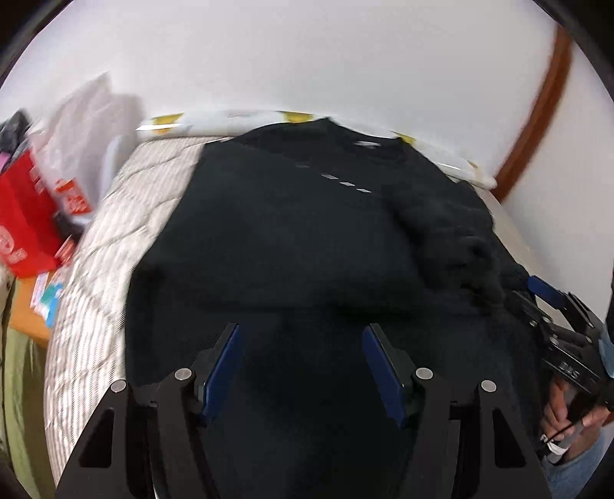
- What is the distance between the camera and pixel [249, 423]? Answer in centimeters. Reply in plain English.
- Approximately 13.0 cm.
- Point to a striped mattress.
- [100, 269]
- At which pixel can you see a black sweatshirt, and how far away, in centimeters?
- [276, 246], 22.2 cm
